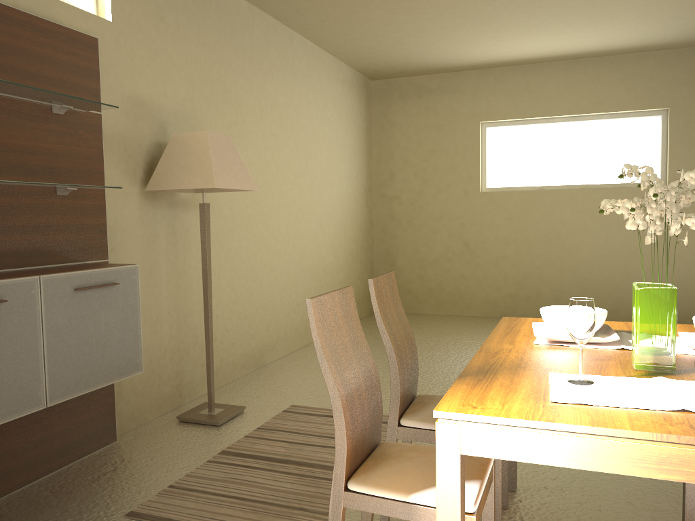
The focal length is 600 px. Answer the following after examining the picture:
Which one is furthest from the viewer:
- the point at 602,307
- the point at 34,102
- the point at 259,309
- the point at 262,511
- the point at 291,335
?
the point at 602,307

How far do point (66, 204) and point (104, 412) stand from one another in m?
1.17

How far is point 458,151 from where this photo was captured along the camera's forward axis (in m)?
7.37

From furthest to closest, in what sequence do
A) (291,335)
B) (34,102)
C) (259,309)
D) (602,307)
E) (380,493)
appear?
(602,307) → (291,335) → (259,309) → (34,102) → (380,493)

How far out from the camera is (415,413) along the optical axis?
7.83ft

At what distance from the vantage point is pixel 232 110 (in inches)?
182

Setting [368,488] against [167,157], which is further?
[167,157]

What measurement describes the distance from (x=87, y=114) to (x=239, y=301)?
1.97 metres

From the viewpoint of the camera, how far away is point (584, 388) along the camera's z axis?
5.22ft

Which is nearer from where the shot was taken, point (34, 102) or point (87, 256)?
point (34, 102)

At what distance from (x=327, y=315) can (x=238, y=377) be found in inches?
121

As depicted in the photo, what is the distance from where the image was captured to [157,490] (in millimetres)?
2815

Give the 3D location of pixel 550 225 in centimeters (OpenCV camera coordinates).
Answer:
(237, -41, 705)

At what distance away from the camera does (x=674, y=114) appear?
21.3 feet

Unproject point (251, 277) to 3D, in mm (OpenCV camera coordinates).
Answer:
(-784, 136, 4916)

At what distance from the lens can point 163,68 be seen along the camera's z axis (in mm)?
3864

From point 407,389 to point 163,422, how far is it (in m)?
1.96

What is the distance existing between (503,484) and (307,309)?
53.8 inches

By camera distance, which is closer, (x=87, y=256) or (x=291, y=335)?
(x=87, y=256)

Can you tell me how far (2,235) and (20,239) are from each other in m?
0.09

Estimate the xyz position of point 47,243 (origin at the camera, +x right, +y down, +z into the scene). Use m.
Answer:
(-1.49, -0.08, 2.98)

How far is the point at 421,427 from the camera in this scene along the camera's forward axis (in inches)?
90.8

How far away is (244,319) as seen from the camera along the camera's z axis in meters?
4.83
